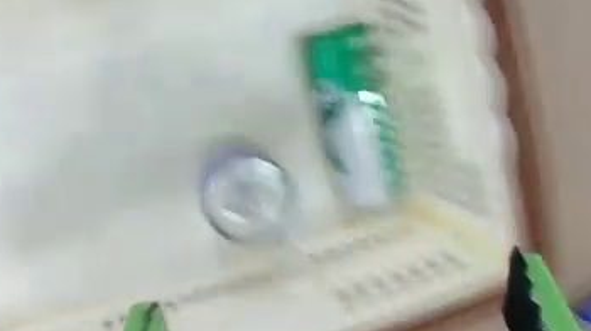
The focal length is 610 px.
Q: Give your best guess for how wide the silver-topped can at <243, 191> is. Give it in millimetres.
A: 49 mm
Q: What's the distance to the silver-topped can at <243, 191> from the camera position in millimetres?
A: 329 mm
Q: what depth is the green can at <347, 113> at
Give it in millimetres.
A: 419 mm
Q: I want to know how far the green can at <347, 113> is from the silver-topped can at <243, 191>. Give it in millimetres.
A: 118 mm
